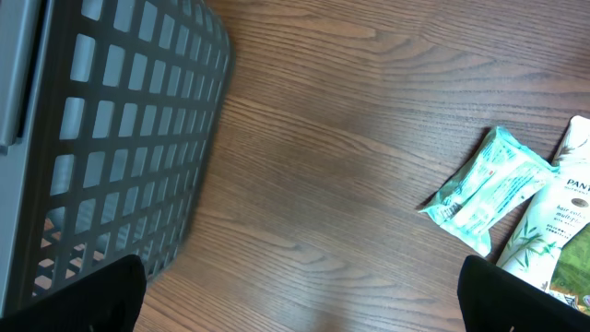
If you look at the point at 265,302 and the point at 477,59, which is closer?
the point at 477,59

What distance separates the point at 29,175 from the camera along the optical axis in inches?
6.17

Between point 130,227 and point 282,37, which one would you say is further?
point 282,37

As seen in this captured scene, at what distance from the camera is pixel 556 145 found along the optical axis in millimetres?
315

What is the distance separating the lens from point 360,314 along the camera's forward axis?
390 millimetres

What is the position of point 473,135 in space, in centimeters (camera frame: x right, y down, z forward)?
(19.9, -3.6, 33.4)

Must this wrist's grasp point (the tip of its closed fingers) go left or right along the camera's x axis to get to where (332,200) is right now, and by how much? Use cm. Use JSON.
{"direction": "right", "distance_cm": 4.7}

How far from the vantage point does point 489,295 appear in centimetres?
7.5

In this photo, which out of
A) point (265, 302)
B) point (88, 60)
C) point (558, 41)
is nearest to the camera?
point (88, 60)

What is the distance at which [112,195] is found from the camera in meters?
0.238

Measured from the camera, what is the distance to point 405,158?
355mm

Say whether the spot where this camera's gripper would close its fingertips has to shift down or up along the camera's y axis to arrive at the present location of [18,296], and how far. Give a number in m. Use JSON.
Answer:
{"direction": "down", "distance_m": 0.044}

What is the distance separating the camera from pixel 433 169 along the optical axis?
348 mm

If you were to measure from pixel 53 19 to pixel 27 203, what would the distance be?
0.318ft

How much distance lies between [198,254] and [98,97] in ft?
1.009

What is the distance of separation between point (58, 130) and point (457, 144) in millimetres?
361

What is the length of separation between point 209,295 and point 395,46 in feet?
1.388

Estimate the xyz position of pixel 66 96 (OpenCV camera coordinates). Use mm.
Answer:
(-126, -39, 163)

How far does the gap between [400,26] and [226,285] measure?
0.411 m

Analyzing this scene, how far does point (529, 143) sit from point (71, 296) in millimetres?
400

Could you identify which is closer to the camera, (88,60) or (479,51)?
(88,60)

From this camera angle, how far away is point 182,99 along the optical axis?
29.1 centimetres

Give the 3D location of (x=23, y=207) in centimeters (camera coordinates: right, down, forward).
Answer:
(-14.6, 2.2, 15.9)

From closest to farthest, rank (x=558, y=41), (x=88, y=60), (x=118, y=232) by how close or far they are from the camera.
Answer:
(x=88, y=60)
(x=118, y=232)
(x=558, y=41)

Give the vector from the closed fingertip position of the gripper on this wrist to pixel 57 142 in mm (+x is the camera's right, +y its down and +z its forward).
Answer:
(-134, -48, 73)

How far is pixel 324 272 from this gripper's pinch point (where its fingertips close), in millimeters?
321

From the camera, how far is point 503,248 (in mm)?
335
